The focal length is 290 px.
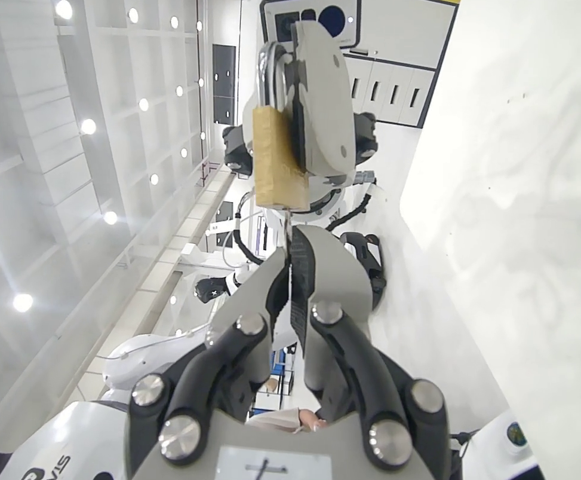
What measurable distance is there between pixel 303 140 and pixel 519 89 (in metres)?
0.333

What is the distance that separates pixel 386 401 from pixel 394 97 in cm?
199.1

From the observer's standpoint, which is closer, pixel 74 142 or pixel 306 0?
pixel 306 0

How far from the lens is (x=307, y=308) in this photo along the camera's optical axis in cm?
9.6

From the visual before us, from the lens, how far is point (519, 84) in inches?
11.87

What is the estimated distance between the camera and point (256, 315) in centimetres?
8.6

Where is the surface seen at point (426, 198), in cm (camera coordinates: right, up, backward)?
(23.0, 7.0, -49.0)

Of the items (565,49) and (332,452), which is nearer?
(332,452)

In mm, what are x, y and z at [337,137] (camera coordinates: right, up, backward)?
(19, 42, -116)

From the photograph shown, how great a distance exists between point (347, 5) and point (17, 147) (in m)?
4.167

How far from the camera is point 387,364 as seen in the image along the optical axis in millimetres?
80

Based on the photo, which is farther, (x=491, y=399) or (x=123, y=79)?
(x=123, y=79)

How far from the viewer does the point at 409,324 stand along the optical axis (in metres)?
1.915

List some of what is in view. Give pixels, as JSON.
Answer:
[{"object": "key", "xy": [286, 231]}]

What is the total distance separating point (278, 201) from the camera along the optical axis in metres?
0.100

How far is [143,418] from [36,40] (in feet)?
14.417

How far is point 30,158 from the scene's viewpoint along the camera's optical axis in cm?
297.2

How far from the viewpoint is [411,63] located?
1.661 meters
